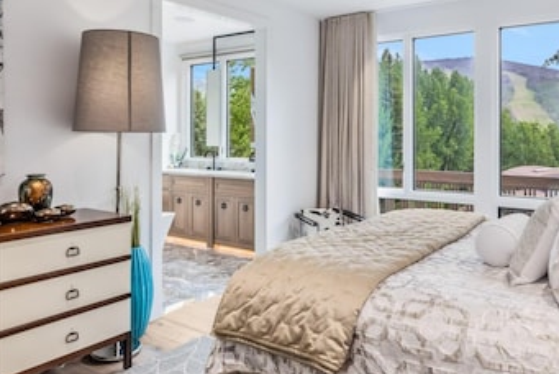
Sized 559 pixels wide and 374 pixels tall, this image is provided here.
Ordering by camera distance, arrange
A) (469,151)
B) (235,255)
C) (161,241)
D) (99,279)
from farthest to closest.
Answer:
(235,255) → (469,151) → (161,241) → (99,279)

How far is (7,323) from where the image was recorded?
2.53m

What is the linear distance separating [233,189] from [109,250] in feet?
9.55

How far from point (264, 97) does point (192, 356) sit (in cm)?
241

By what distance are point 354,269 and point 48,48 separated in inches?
89.2

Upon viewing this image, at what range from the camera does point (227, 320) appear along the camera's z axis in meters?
2.21

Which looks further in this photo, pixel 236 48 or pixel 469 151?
pixel 236 48

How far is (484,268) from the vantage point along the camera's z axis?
217 centimetres

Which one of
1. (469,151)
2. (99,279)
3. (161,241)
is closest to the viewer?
(99,279)

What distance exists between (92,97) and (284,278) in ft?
5.19

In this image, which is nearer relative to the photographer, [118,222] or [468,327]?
[468,327]

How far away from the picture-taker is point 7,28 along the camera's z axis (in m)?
2.90

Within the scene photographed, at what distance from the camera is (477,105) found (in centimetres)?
439

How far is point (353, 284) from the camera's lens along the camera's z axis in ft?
6.53

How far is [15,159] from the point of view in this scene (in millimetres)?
3000

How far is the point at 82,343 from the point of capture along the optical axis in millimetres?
2838

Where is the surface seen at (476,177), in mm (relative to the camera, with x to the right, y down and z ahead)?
(1779, -86, 4456)

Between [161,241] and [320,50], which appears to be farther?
[320,50]

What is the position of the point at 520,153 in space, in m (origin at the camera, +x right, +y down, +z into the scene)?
(2.11, -0.29, 4.26)

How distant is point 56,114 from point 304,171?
2.66 meters

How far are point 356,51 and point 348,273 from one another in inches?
134

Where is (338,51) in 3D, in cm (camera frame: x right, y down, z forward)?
(62, -140, 510)

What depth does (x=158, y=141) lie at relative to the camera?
372cm
